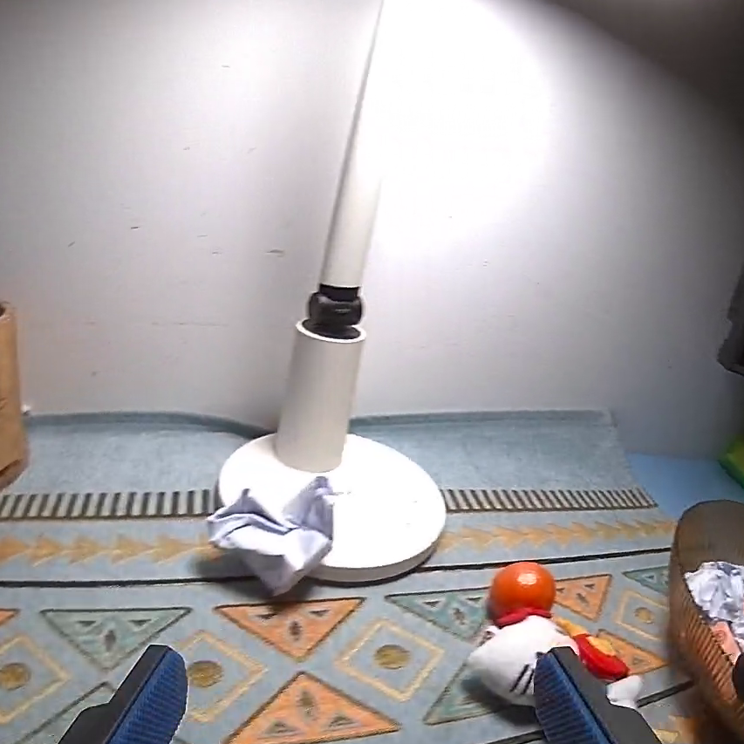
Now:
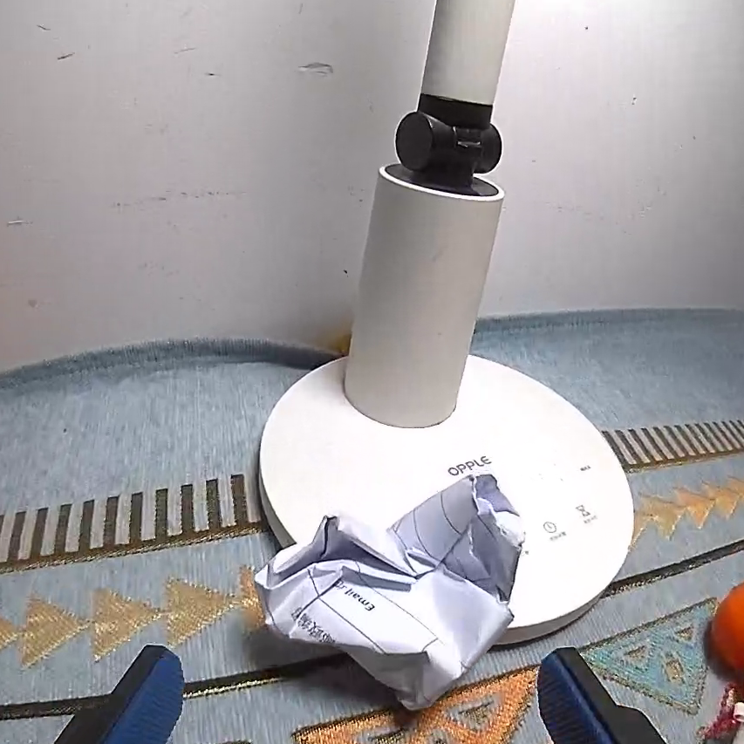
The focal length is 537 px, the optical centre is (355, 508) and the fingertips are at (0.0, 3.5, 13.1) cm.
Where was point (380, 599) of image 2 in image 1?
[267, 535]
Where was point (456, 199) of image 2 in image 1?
[334, 341]
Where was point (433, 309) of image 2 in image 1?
[322, 405]
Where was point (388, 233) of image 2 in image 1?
[298, 360]
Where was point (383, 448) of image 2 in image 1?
[293, 482]
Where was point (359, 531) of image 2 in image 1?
[260, 499]
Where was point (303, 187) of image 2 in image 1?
[262, 326]
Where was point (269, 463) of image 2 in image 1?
[224, 484]
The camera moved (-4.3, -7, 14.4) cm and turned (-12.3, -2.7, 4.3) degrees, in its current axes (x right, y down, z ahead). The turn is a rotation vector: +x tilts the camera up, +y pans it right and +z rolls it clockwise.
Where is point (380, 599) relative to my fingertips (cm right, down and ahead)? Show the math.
Match in image 1: (267, 535)
Lens distortion: small
Corrected for the turn = (267, 535) rotated by (12.3, 2.7, -4.3) degrees = (290, 425)
Parallax in y = 425 − 599 = -174 px
Pixels from centre = 425 − 508 = -83 px
Depth = (focal length × move down − pixels from centre × move ahead) / parallax = (537 × (-7) − (-83) × 14.4) / (-174) = (-3759 − (-1195.2)) / (-174) = -2563.8 / (-174) = 14.7 cm
Right of the camera = (x − centre x) × depth / focal length = (380 − 355) × 14.7 / 537 = 0.7 cm
Down from the camera = (y − centre y) × depth / focal length = (599 − 508) × 14.7 / 537 = 2.5 cm
From the fingertips = (right, down, depth) − fingertips = (0.7, 2.5, 14.7) − (0.0, 3.5, 13.1) = (0.7, -1.0, 1.6) cm
Between the fingers? no
